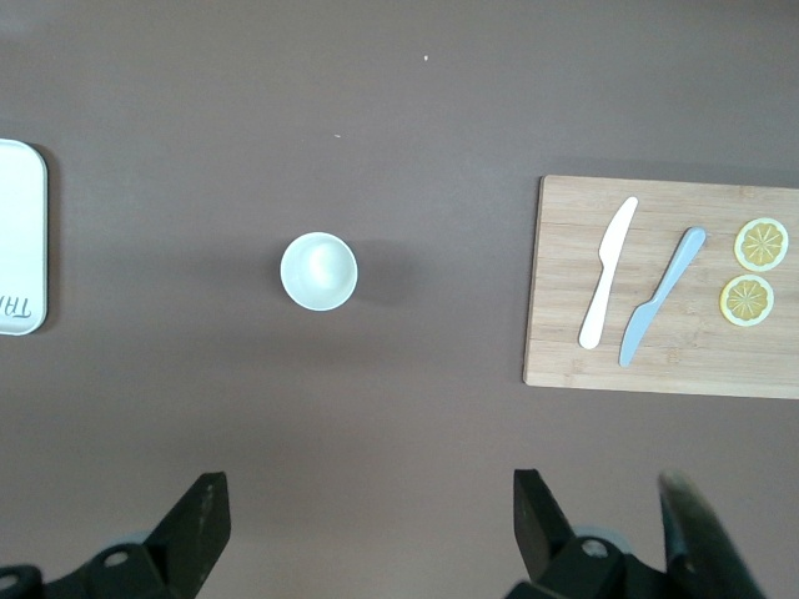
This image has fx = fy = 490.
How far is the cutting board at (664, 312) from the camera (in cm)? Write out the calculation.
Physical span ≈ 23.6 cm
Endpoints: (661, 392), (671, 183)
Apparent span = √((671 − 661)² + (392 − 183)²) = 209 px
Distance = focal length × physical span / apparent span = 490 × 23.6 / 209 = 55.3 cm
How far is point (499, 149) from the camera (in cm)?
53.1
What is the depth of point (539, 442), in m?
0.576
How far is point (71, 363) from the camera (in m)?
0.571
